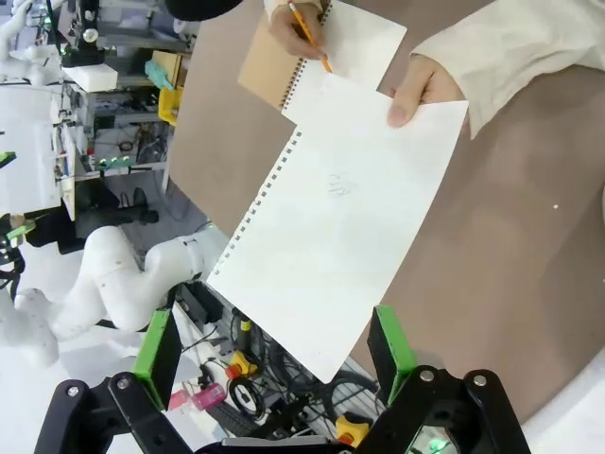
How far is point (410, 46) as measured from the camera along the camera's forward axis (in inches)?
14.99

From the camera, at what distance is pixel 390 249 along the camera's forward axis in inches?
9.45

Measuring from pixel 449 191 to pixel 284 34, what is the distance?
0.305 metres

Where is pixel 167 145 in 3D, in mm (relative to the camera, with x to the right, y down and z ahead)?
(-1057, -695, 2461)

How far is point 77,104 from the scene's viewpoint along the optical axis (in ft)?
6.210

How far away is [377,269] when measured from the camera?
0.240 m

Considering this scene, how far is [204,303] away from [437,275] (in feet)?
2.665

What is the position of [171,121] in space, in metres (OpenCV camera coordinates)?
(-0.878, -0.750, 2.077)

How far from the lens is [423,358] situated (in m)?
0.464

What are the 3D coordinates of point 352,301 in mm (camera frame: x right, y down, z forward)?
(35, 48, 242)

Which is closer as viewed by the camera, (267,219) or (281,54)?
(267,219)

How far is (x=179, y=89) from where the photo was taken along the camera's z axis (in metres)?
2.042

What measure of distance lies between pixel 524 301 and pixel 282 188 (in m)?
0.321

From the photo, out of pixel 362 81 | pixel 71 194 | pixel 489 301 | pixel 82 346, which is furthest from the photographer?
pixel 71 194

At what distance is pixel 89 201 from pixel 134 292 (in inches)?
99.23

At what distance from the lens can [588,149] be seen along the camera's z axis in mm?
271

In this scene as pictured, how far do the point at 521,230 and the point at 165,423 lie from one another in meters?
0.400

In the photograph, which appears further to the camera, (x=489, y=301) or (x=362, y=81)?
(x=362, y=81)

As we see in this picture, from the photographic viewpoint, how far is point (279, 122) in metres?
0.555

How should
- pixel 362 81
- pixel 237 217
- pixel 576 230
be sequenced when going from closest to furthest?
pixel 576 230
pixel 362 81
pixel 237 217

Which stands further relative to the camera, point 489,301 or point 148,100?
point 148,100

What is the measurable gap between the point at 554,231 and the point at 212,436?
56.34 inches

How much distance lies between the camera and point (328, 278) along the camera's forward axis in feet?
0.818
